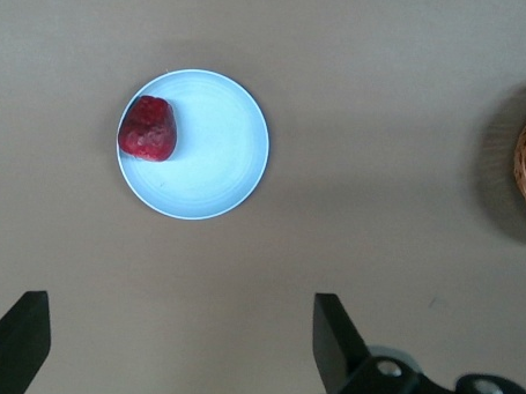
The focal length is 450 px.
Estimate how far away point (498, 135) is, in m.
0.629
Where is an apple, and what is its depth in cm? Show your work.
Location: (147, 129)
Edges: (140, 157), (160, 98)
Apparent size = √((160 − 140)² + (157 − 98)²) = 62 px
True size ≈ 7.4 cm
Depth = focal length × true size / apparent size = 450 × 7.4 / 62 = 53.7 cm
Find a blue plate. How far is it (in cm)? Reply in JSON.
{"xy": [213, 151], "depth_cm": 60.9}
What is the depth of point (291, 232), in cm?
64.0
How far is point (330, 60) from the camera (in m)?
0.603
